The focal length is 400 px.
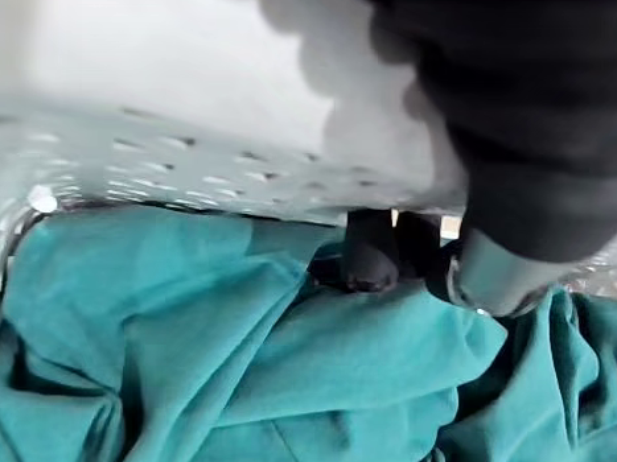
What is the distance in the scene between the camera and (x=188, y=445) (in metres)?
0.128

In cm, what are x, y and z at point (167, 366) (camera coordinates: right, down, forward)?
(-4.3, 4.1, 12.7)

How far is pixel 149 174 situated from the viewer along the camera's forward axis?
0.360 ft

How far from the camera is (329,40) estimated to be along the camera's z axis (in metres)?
0.060

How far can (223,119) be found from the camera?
0.065 metres

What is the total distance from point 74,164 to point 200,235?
0.129 ft

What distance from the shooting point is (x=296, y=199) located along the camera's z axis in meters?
0.116

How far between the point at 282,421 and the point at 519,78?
4.79 inches

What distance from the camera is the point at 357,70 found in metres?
0.063

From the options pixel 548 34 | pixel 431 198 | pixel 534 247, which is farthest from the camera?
pixel 431 198

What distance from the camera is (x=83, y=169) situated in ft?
0.369

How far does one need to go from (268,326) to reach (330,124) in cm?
7.8

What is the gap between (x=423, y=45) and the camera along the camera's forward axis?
0.060 meters

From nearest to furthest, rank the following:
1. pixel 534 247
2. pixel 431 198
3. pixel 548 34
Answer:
pixel 548 34 < pixel 534 247 < pixel 431 198

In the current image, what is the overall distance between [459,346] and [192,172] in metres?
0.099

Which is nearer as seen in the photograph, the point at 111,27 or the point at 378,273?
the point at 111,27

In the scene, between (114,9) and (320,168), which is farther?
(320,168)

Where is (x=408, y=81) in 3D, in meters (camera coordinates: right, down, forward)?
(0.017, -0.025, 0.065)

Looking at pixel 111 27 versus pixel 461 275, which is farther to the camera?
pixel 461 275

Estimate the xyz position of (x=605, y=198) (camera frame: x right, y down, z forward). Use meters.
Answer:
(0.047, -0.005, 0.059)

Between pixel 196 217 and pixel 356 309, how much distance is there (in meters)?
0.060

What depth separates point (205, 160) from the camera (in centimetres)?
8.7

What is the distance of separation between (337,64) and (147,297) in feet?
0.336
